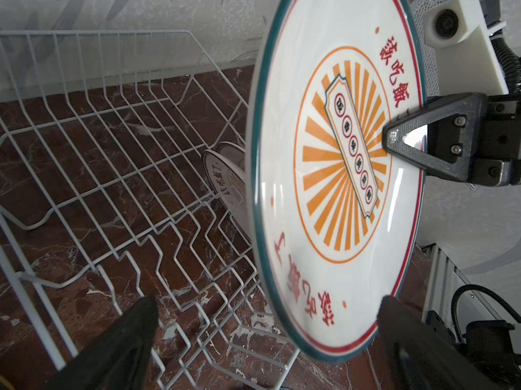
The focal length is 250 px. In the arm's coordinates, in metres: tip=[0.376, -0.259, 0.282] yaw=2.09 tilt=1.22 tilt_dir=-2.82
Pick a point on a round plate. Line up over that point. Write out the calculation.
Round plate: pixel (333, 194)
Going straight down, the gripper lands at: (265, 312)
Gap right in the image ~ 0.034 m
Gap up in the image ~ 0.053 m
Image right, in the arm's axes = (cos(yaw), sin(yaw)) = (cos(2.09), sin(2.09)) = (-0.496, 0.868)
Image up, in the arm's axes = (-sin(yaw), cos(yaw)) = (-0.868, -0.496)
Move = gap right * image right + gap up * image up = 0.034 * (-0.496, 0.868) + 0.053 * (-0.868, -0.496) = (-0.063, 0.003) m
New position = tip + move = (0.376, -0.259) + (-0.063, 0.003) = (0.313, -0.256) m
Distance to move = sqrt((-0.063)**2 + 0.003**2) = 0.063 m
Lined up already (within 0.02 m)? 0.063 >= 0.02, so no
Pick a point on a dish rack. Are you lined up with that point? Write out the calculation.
Dish rack: pixel (74, 162)
Going straight down, the gripper lands at: (265, 312)
Gap right in the image ~ -0.162 m
Gap up in the image ~ 0.211 m
Image right, in the arm's axes = (cos(yaw), sin(yaw)) = (cos(2.09), sin(2.09)) = (-0.496, 0.868)
Image up, in the arm's axes = (-sin(yaw), cos(yaw)) = (-0.868, -0.496)
Move = gap right * image right + gap up * image up = -0.162 * (-0.496, 0.868) + 0.211 * (-0.868, -0.496) = (-0.103, -0.245) m
New position = tip + move = (0.376, -0.259) + (-0.103, -0.245) = (0.273, -0.504) m
Distance to move = sqrt((-0.103)**2 + (-0.245)**2) = 0.266 m
Lined up (within 0.02 m)? 0.266 >= 0.02, so no
